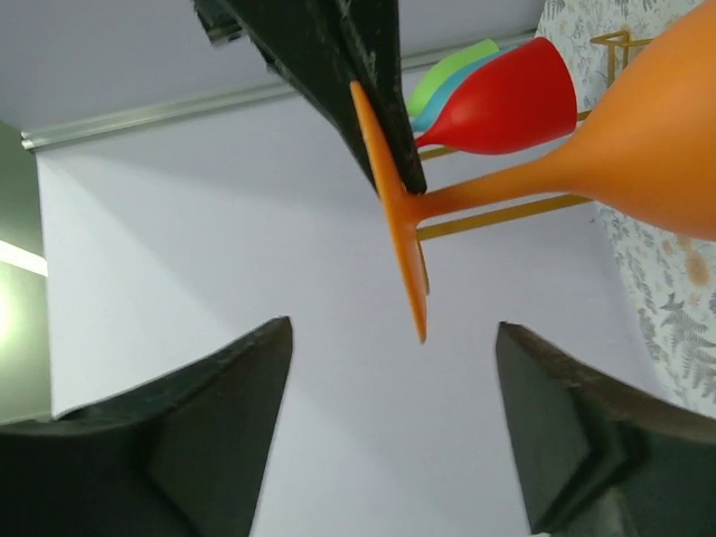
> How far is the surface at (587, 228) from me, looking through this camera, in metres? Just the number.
0.766
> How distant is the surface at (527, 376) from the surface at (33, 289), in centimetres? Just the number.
259.8
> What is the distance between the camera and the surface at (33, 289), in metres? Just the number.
2.249
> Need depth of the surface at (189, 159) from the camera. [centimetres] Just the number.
88.4
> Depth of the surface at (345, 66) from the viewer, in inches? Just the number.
5.1
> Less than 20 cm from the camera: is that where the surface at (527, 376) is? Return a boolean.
true
